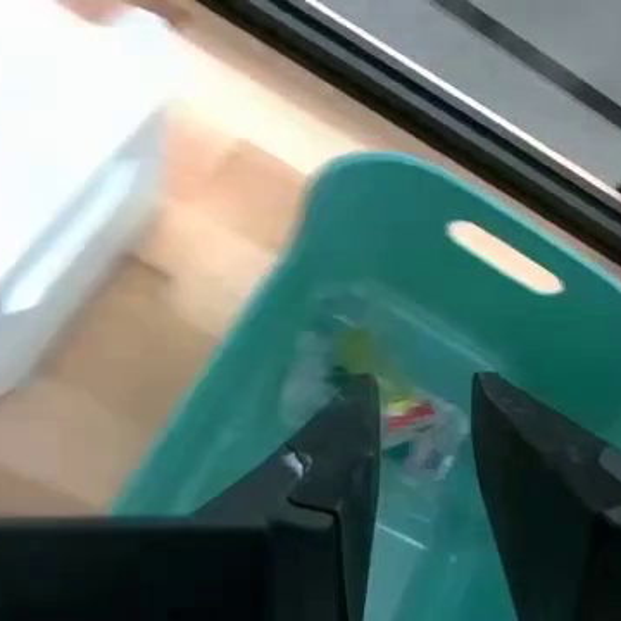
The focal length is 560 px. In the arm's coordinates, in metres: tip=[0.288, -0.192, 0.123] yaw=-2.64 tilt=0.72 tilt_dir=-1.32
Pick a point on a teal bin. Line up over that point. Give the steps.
Teal bin: at (375, 275)
Spot straight below the gripper: (344, 453)
Offset right in the image ≈ 0.009 m
Offset up in the image ≈ 0.072 m
Image right, in the arm's axes = (cos(yaw), sin(yaw)) = (cos(-2.64), sin(-2.64)) = (-0.877, -0.481)
Image up, in the arm's axes = (-sin(yaw), cos(yaw)) = (0.481, -0.877)
Move = offset right × image right + offset up × image up = 0.009 × (-0.877, -0.481) + 0.072 × (0.481, -0.877) = (0.027, -0.067) m
New position = tip + move = (0.288, -0.192) + (0.027, -0.067) = (0.315, -0.259) m
Length of the move = √(0.027² + (-0.067)²) = 0.072 m
Already lined up (within 0.02 m)? 0.072 ≥ 0.02, so no
